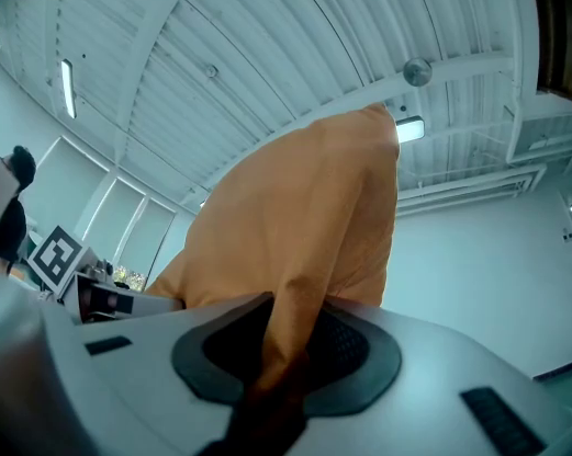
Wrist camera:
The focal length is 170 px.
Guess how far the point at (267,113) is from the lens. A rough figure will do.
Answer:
1.5 m
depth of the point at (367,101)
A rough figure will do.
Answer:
1.0 m
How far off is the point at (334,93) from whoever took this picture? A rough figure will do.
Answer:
1.2 m
